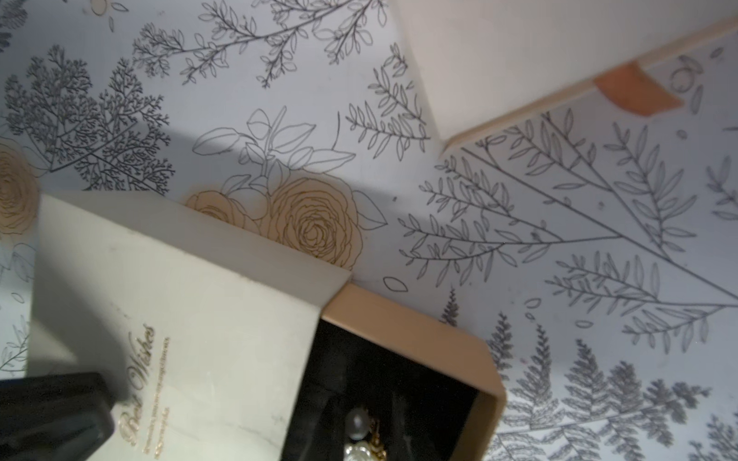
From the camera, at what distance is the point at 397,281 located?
0.367ft

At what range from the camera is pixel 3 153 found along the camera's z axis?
13.8 cm

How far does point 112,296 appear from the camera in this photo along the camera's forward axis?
0.091 metres

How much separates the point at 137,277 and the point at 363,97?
8.7cm

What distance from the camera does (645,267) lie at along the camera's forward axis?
0.097 meters

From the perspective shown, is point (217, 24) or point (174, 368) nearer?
point (174, 368)

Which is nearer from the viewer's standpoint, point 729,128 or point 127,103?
point 729,128

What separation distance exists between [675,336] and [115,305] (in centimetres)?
17.3

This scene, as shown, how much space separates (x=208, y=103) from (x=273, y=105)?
0.027 metres

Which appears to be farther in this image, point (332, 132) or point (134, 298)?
point (332, 132)

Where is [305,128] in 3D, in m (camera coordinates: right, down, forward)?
(-0.023, -0.034, 0.111)

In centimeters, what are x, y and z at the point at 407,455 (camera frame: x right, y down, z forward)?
(0.9, 4.8, 6.9)

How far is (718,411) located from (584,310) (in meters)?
0.049

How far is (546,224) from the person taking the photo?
0.101 metres

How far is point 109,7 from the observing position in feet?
0.392

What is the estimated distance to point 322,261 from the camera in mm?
115

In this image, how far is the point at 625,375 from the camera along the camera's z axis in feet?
0.334

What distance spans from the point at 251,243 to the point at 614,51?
0.353 feet

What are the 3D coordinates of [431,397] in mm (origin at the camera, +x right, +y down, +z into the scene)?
(18, 46, 91)

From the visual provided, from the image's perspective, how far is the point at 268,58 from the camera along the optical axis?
11.1 cm
